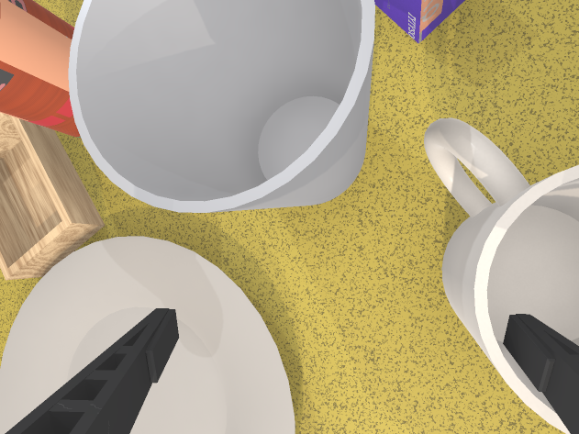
Report the depth value at the surface at column 457, row 3. Use inches. No need to be exact.
7 inches
camera to the mug @ column 524, row 255 distance pls
Use inches. No need to be exact.
7 inches
Distance of the plate @ column 115, row 294 from the lens? Use inches. No need to be exact.
9 inches
From where the camera stands, is the surface at column 294, row 65 or the tray @ column 33, row 202 closer?
the surface at column 294, row 65
the depth at the cup @ column 224, row 97? Use inches. No need to be exact.
7 inches
the depth at the surface at column 273, row 261? Use inches. No need to be exact.
8 inches
